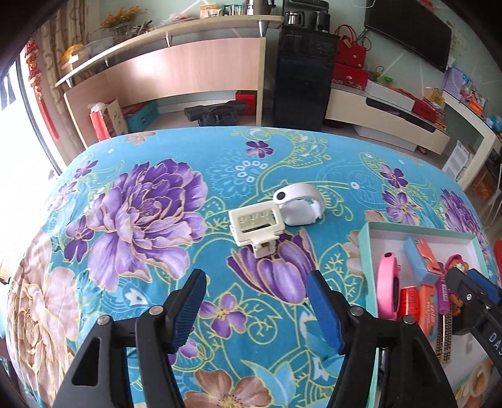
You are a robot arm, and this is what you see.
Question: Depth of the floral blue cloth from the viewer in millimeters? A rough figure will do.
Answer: About 220 mm

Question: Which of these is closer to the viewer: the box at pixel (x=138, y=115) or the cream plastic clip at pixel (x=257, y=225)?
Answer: The cream plastic clip

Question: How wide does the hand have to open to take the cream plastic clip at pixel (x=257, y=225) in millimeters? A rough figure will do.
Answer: About 52 mm

